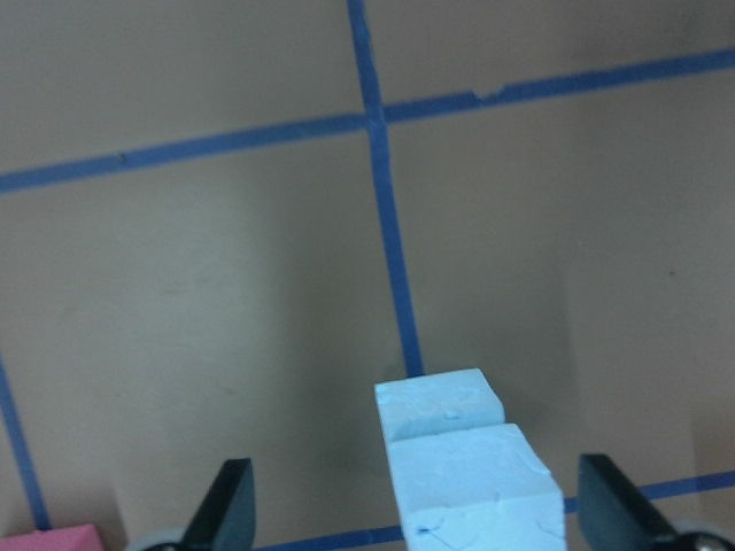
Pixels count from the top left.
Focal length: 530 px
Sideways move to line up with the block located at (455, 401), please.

3.0 cm to the right

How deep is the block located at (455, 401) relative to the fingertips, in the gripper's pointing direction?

11.4 cm

